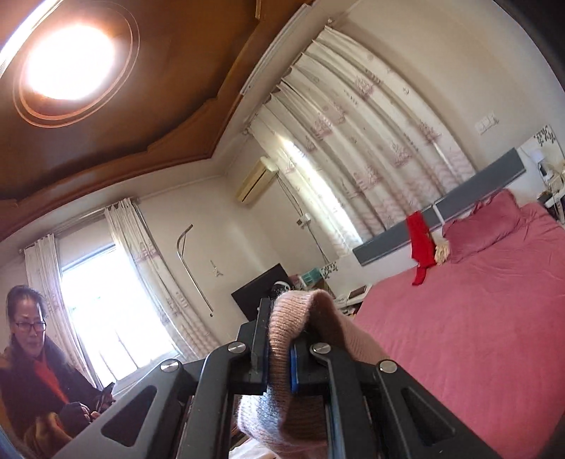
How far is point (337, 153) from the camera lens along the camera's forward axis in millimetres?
2003

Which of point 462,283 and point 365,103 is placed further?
point 365,103

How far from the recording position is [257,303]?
2.52 m

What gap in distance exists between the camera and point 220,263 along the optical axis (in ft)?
8.70

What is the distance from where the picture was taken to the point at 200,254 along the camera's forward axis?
8.344 ft

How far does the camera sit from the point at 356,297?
2.20 metres

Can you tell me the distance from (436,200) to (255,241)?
7.547 feet

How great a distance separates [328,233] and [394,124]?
1.39 m

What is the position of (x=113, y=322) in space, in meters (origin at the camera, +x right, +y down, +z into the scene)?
(-1.757, 0.823, 1.713)

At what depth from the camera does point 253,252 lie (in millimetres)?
2953

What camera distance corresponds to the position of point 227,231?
112.78 inches

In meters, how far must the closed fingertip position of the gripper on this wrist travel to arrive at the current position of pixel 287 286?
2.50

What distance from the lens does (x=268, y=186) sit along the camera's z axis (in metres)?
2.86

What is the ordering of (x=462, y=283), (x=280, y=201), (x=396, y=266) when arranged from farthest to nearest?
(x=280, y=201), (x=396, y=266), (x=462, y=283)

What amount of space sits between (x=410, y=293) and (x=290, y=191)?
1.81 meters

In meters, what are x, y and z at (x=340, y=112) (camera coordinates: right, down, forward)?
(0.603, -1.295, 1.801)

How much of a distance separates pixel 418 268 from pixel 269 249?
6.542 ft

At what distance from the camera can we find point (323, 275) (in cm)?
266.2

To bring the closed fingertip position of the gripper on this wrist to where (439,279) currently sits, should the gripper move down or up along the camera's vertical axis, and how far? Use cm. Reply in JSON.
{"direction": "down", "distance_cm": 21.9}

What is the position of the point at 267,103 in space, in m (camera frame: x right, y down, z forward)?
(-0.137, -1.724, 2.275)

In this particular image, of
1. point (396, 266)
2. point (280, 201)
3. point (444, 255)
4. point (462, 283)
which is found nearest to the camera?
point (462, 283)

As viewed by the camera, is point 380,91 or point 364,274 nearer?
point 380,91

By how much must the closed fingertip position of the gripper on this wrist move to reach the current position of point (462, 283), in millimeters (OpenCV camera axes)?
(1166, 210, 878)

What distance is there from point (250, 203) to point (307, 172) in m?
1.15

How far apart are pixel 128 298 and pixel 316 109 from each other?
2847mm

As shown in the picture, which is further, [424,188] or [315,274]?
[315,274]

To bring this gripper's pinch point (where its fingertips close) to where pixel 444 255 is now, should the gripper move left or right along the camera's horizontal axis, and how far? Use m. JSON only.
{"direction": "right", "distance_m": 1.357}
